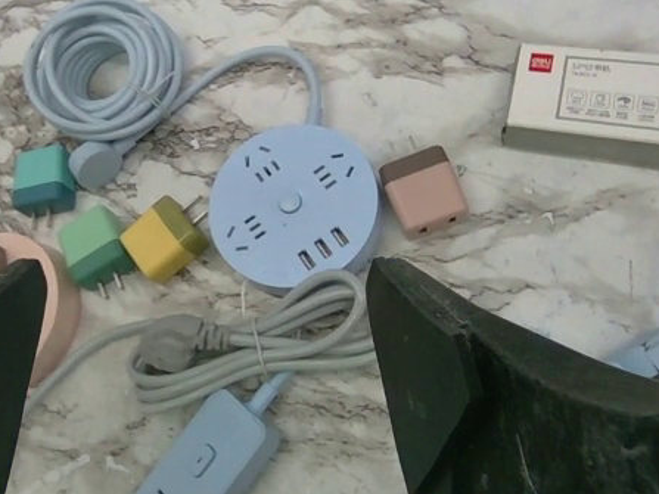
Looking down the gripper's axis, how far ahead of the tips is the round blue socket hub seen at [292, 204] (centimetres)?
~16.7 centimetres
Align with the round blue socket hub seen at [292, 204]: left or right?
right
